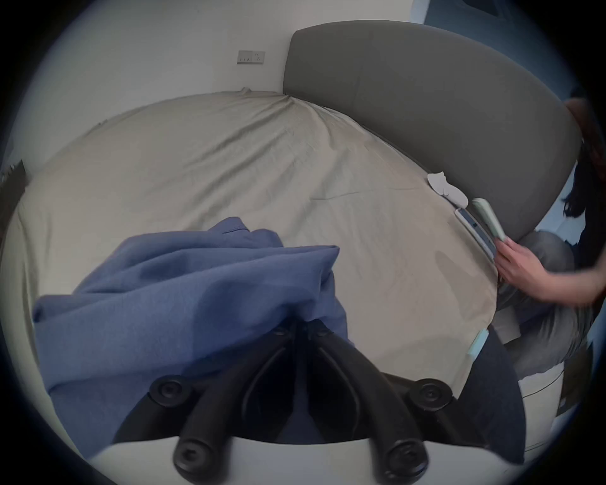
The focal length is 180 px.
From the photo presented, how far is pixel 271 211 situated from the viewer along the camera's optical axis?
197 mm

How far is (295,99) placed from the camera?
766 millimetres

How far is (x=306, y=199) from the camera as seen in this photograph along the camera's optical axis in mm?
222

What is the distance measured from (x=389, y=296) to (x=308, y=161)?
0.243m

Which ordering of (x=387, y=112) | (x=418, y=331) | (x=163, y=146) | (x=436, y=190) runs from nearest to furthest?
(x=418, y=331) < (x=163, y=146) < (x=436, y=190) < (x=387, y=112)

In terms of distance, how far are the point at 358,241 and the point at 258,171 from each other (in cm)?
16.9

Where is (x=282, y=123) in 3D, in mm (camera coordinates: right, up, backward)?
(-55, 318, -408)

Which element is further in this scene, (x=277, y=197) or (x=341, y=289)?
(x=277, y=197)

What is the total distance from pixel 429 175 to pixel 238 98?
2.805ft

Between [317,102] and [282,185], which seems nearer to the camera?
[282,185]

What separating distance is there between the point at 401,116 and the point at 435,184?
26.2cm

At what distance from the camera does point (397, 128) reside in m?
0.460

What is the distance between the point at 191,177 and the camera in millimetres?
211

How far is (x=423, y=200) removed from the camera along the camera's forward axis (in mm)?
305

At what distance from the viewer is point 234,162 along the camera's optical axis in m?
0.250

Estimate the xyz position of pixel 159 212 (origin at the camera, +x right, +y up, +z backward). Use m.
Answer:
(-0.169, 0.036, -0.165)

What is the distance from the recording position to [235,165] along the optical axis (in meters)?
0.244

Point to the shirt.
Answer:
(184, 288)
